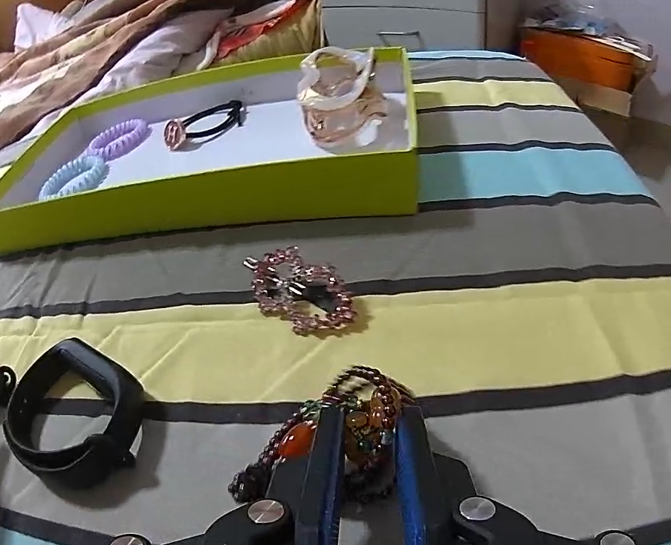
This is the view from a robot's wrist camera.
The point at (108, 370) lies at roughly 14.2 centimetres from the camera.
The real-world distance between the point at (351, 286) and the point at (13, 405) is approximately 14.6 centimetres.
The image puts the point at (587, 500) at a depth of 10.4 centimetres.
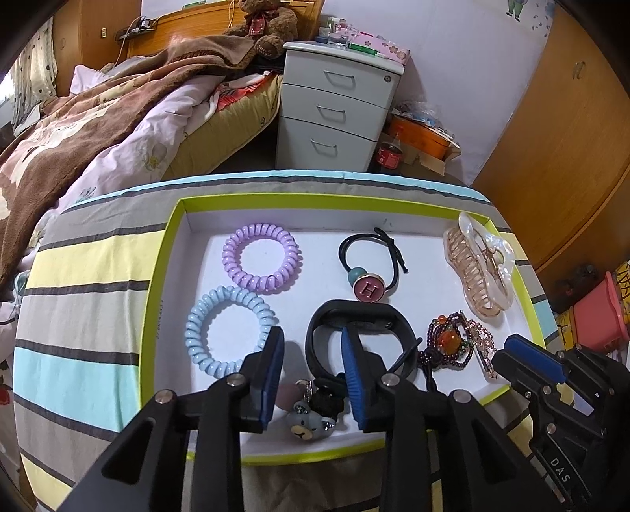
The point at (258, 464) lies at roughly 7.4 centimetres from the camera.
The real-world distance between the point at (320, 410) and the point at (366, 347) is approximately 5.1 centimetres.
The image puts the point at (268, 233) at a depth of 16.6 centimetres.
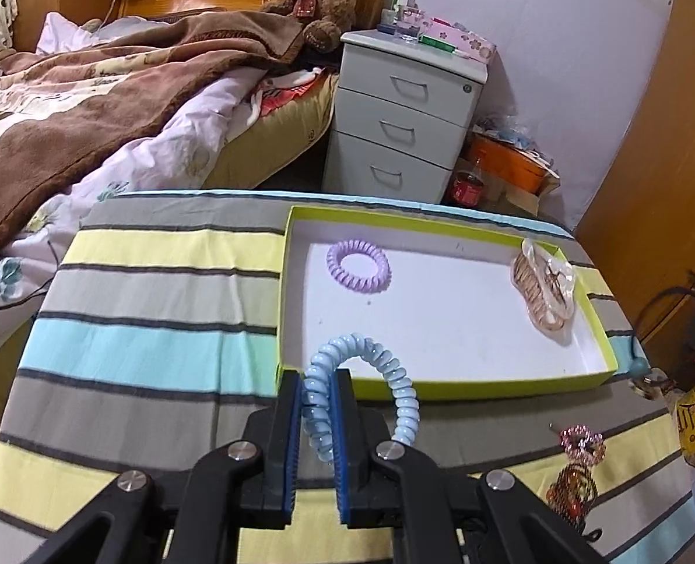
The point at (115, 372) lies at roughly 18.7 centimetres from the camera.
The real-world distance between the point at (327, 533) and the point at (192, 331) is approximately 15.3 centimetres.
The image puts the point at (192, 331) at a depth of 22.0 centimetres.
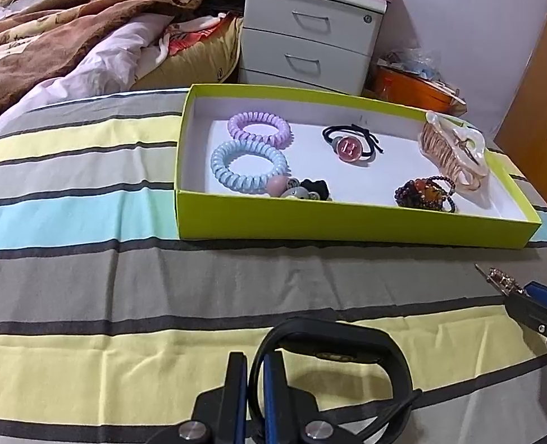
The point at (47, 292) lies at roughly 14.9 centimetres from the camera.
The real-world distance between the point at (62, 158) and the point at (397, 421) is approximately 27.6 centimetres.
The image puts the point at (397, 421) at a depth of 11.1 centimetres.
